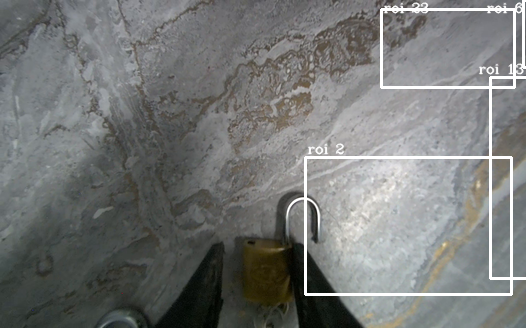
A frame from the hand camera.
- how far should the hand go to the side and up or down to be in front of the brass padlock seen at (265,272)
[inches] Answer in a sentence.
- The lateral and vertical move bringing the gripper in line with the brass padlock seen at (265,272) is 0.2in right and 0.1in down.
